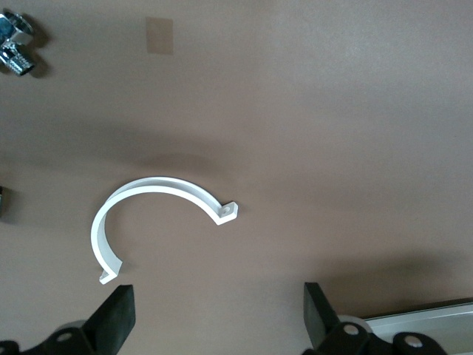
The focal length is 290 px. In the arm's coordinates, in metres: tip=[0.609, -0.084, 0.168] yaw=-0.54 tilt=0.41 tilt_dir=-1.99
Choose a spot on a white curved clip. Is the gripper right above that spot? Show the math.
White curved clip: pixel (148, 187)
Spot straight below the gripper: (220, 162)
Gap right in the picture ~ -0.078 m
Gap up in the picture ~ -0.016 m
Picture right, in the arm's axes = (cos(yaw), sin(yaw)) = (cos(-0.54), sin(-0.54)) = (0.858, -0.514)
Picture up, in the arm's axes = (-sin(yaw), cos(yaw)) = (0.514, 0.858)
Move = gap right * picture right + gap up * picture up = -0.078 * (0.858, -0.514) + (-0.016) * (0.514, 0.858) = (-0.075, 0.026) m
Target = tip + move = (0.609, -0.084) + (-0.075, 0.026) = (0.534, -0.058) m
Distance to move = sqrt((-0.075)**2 + 0.026**2) = 0.079 m
Lined up (within 0.02 m)? 0.079 >= 0.02, so no
